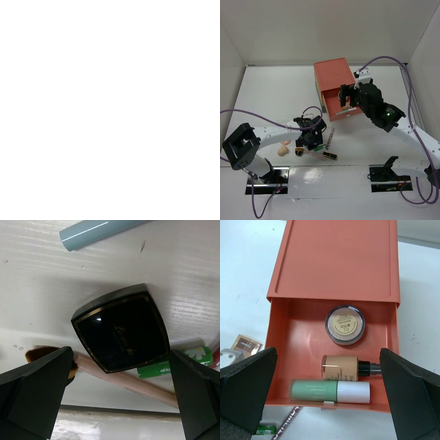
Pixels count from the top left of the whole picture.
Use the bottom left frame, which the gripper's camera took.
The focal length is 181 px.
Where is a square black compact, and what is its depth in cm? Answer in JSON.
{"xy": [122, 334], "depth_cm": 13.8}
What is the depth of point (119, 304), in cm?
12.6
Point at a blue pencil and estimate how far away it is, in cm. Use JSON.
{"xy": [101, 231], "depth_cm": 11.0}
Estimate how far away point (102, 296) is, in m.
0.138
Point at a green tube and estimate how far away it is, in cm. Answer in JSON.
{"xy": [160, 368], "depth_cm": 16.2}
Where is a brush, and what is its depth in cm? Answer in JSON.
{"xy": [127, 381], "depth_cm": 18.2}
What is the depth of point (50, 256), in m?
0.124
